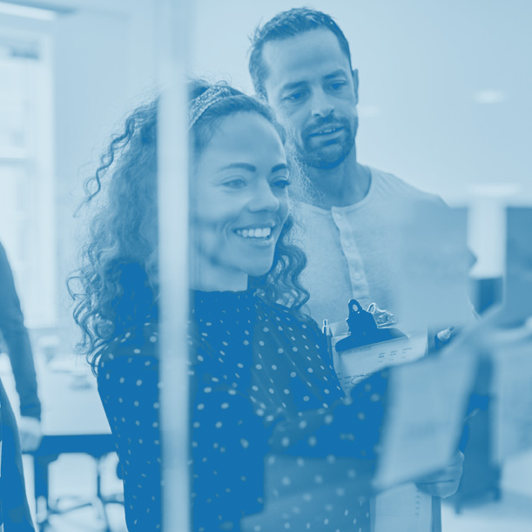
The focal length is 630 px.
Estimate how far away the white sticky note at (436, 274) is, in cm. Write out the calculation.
Edges: (424, 200), (440, 329)
Physical size ≈ 16.4 cm
Size in pixels = √((440 - 424)² + (329 - 200)²) = 130 px
Depth = focal length × physical size / size in pixels = 630 × 16.4 / 130 = 79.5 cm
